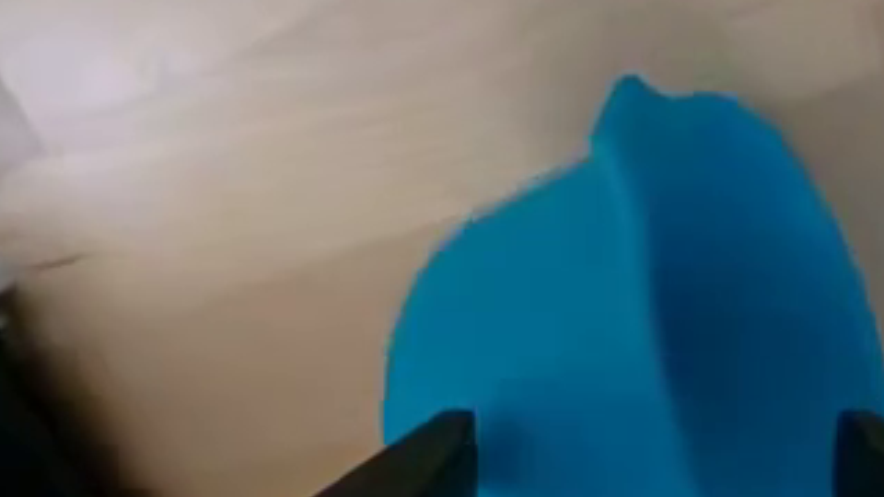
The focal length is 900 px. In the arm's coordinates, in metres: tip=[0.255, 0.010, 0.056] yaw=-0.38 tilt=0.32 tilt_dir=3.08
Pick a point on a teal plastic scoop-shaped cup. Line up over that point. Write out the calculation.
Teal plastic scoop-shaped cup: pixel (628, 418)
Spot straight below the gripper: (651, 443)
Gap right in the image ≈ -0.003 m
Gap up in the image ≈ 0.003 m
Image right, in the arm's axes = (cos(yaw), sin(yaw)) = (cos(-0.38), sin(-0.38)) = (0.929, -0.371)
Image up, in the arm's axes = (-sin(yaw), cos(yaw)) = (0.371, 0.929)
Move = gap right · image right + gap up · image up = -0.003 · (0.929, -0.371) + 0.003 · (0.371, 0.929) = (-0.002, 0.004) m
Target = tip + move = (0.255, 0.010) + (-0.002, 0.004) = (0.253, 0.014) m
Length of the move = √((-0.002)² + 0.004²) = 0.004 m
Already lined up (within 0.02 m)? 0.004 < 0.02, so yes
